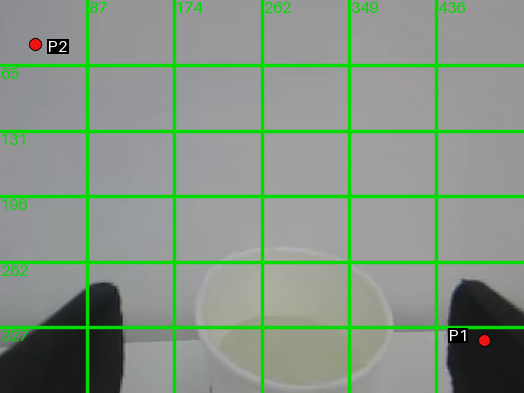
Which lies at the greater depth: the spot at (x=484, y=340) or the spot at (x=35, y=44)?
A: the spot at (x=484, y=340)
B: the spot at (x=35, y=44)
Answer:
B
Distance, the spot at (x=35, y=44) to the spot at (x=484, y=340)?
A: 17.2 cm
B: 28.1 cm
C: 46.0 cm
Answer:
B
